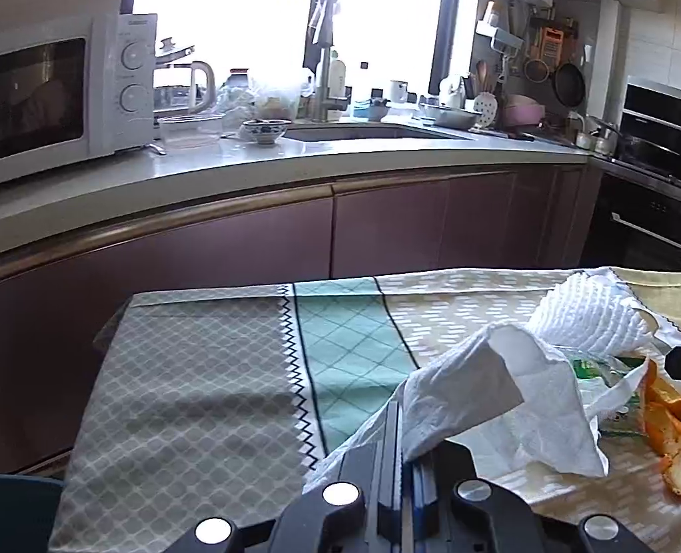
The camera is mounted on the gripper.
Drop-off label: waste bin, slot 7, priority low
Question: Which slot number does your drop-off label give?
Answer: Slot 7

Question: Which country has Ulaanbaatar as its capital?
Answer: Mongolia

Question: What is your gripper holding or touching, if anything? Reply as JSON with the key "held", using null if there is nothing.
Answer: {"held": "white tissue"}

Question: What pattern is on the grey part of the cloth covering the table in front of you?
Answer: A lattice of diamond-like shapes

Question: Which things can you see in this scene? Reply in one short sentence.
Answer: I can see a microwave, a sink, a bowl, pans, a tablecloth, a white tissue, a white foam net and some orange peel.

Question: Depth reading at the tablecloth at 198,397?
Answer: ~10.1 inches

